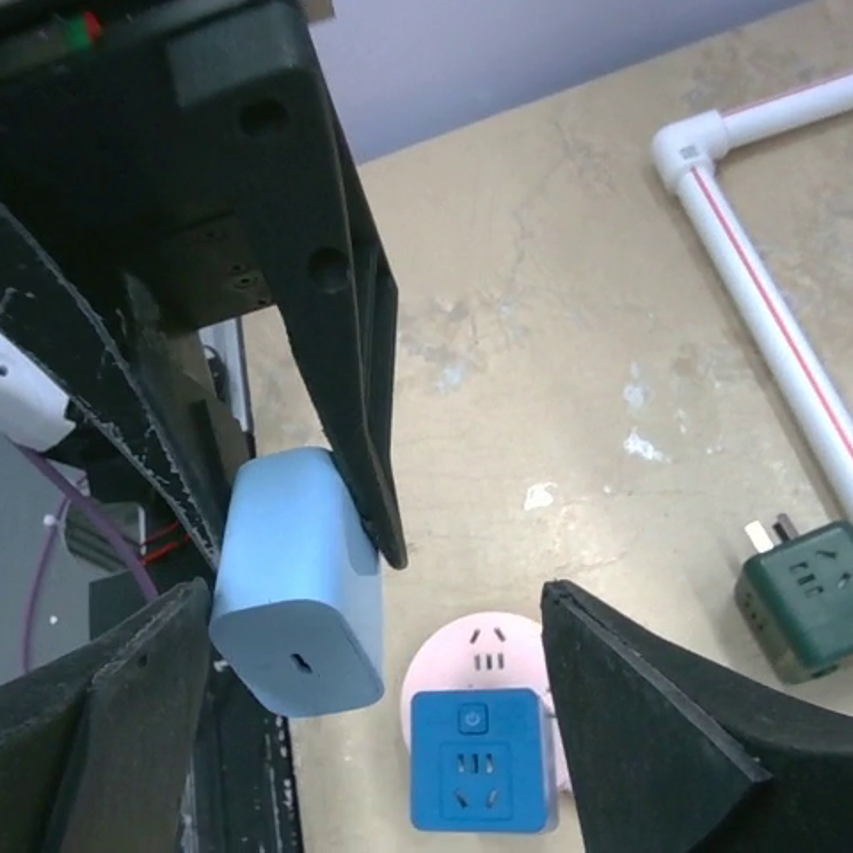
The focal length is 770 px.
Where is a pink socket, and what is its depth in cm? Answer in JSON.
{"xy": [482, 653], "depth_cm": 41.8}
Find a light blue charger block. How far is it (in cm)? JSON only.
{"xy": [299, 596], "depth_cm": 14.2}
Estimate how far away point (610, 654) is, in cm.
10.2
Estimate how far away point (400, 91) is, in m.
0.633
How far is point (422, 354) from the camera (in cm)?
54.9
